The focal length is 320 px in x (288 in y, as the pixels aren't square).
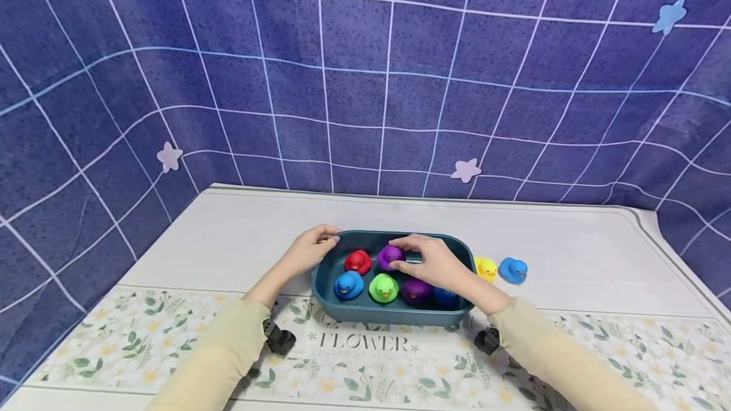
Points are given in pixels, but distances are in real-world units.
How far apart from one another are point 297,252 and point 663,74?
676 millimetres

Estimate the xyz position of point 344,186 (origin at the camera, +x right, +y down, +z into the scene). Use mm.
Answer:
(-48, -47, 735)

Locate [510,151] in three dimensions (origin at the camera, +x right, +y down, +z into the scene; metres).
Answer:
(0.288, -0.117, 0.605)

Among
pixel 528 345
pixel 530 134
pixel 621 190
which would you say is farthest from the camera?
pixel 621 190

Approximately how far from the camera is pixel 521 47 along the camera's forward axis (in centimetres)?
44.6

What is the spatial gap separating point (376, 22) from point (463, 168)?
0.341 m

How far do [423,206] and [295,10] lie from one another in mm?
458

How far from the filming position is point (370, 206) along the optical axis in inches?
27.38

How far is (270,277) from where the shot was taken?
1.477 ft

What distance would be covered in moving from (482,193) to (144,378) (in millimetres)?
663

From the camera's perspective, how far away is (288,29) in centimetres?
47.9

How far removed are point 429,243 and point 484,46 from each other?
13.32 inches

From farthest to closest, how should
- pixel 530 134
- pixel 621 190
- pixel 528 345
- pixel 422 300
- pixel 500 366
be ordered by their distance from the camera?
pixel 621 190, pixel 530 134, pixel 422 300, pixel 500 366, pixel 528 345

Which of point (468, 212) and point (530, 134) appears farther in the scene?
point (468, 212)

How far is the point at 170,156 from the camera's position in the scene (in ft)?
2.157

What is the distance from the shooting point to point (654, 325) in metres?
0.465

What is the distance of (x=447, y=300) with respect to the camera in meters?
0.496

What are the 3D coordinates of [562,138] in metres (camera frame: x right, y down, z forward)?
(0.366, -0.139, 0.559)

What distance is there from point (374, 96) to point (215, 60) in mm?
274

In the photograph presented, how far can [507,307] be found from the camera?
1.208 ft

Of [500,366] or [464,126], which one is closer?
[500,366]

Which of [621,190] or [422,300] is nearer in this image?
[422,300]

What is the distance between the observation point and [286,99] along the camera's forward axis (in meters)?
0.583
